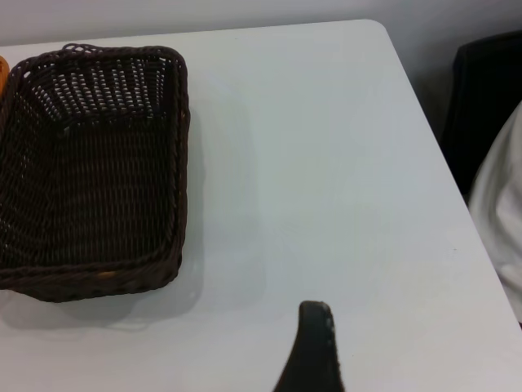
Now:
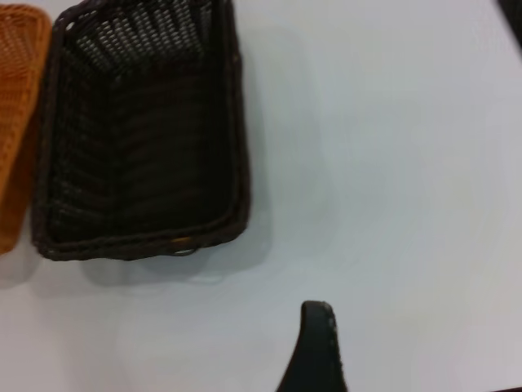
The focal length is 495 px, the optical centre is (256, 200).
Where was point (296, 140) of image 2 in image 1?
[234, 199]
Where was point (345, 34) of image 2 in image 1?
[286, 112]
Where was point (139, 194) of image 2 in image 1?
[70, 238]
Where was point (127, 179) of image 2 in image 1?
[60, 222]
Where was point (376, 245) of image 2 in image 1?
[302, 301]
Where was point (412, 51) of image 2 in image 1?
[344, 133]
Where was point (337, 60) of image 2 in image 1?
[277, 133]
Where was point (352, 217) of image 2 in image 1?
[282, 273]
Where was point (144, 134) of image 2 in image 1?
[85, 181]
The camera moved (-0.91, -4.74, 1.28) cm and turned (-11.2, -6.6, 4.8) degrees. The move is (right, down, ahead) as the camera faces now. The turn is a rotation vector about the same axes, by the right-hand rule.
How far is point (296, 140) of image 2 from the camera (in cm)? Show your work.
Match in image 1: (234, 199)
Lens distortion: small
Without the rotation = (234, 199) rotated by (11.2, 6.6, -4.8) degrees = (287, 100)
Disparity in y = 100 - 140 = -40 px
Pixels from centre = 100 - 200 = -100 px
Depth = (focal length * move down - pixels from centre * move ahead) / disparity = (495 * (-4.74) - (-100) * 1.28) / (-40) = (-2346.3 - (-128)) / (-40) = -2218.3 / (-40) = 55.5 cm
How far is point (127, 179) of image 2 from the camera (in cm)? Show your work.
Match in image 1: (60, 222)
Lens distortion: small
Without the rotation = (60, 222) rotated by (11.2, 6.6, -4.8) degrees = (121, 139)
Disparity in y = 139 - 179 = -40 px
Pixels from centre = 139 - 200 = -61 px
Depth = (focal length * move down - pixels from centre * move ahead) / disparity = (495 * (-4.74) - (-61) * 1.28) / (-40) = (-2346.3 - (-78.08)) / (-40) = -2268.22 / (-40) = 56.7 cm
